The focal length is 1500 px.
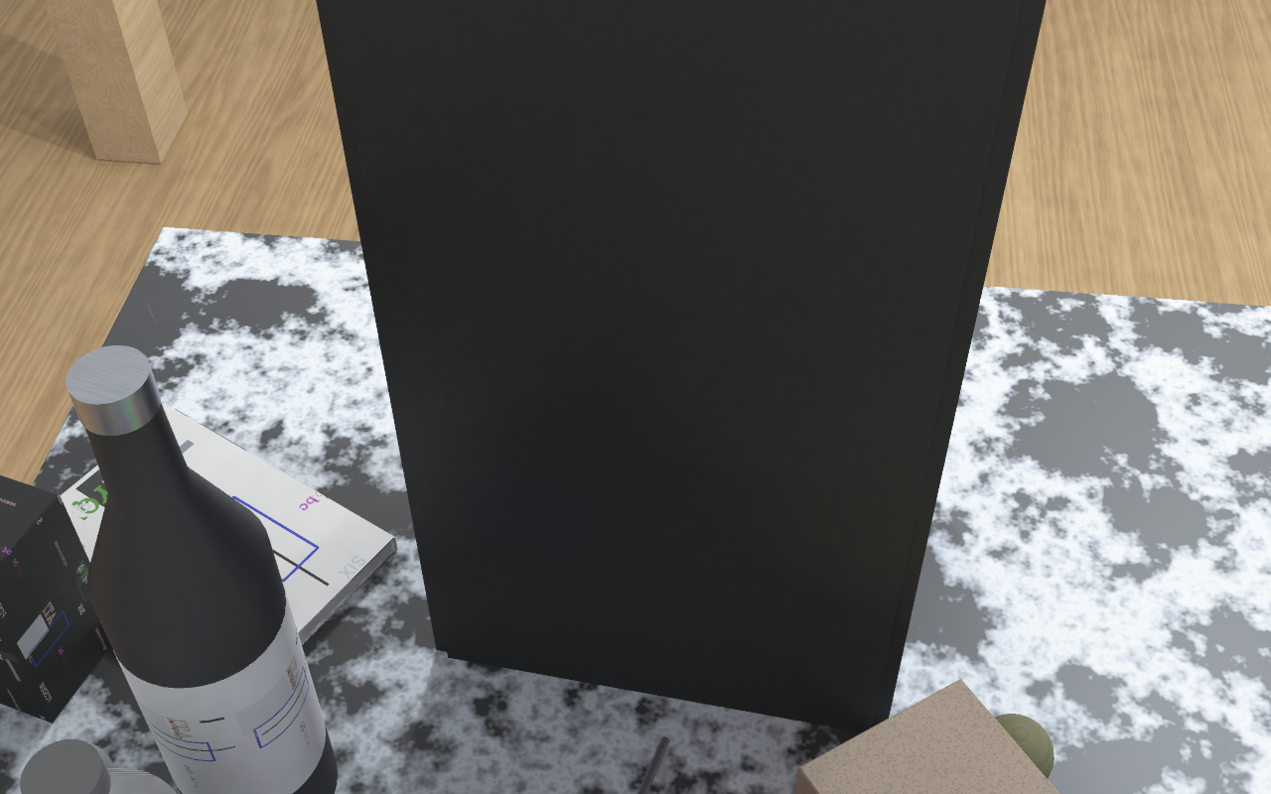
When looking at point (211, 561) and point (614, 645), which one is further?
point (614, 645)

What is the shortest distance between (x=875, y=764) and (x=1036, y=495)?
268 millimetres

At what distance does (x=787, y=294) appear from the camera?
1.884ft

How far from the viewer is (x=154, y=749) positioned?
781 mm

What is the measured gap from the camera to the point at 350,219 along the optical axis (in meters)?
2.276

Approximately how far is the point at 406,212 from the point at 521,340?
0.075m

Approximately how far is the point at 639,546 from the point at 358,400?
30.7 cm

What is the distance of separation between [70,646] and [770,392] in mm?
414

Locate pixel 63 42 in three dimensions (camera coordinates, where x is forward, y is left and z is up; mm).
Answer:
(2218, 847, 525)

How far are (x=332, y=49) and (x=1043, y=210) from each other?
74.50 inches

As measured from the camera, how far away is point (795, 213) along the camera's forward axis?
54.5cm

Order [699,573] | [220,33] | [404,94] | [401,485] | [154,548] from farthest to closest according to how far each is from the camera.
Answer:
[220,33] > [401,485] > [699,573] > [154,548] > [404,94]

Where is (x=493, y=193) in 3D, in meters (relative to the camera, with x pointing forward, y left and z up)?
(0.569, 0.054, 0.077)

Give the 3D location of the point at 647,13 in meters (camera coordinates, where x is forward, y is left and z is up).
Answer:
(0.497, -0.004, 0.127)

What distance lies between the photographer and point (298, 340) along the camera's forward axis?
988mm

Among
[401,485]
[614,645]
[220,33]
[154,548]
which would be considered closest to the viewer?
[154,548]

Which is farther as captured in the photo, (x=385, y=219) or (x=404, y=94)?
(x=385, y=219)

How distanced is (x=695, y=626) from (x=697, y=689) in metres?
0.057

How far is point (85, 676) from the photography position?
80.9 cm

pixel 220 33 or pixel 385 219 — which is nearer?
pixel 385 219

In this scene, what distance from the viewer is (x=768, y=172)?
1.752ft

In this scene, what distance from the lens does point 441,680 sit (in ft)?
2.653

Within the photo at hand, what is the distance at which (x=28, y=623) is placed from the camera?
74.8 cm
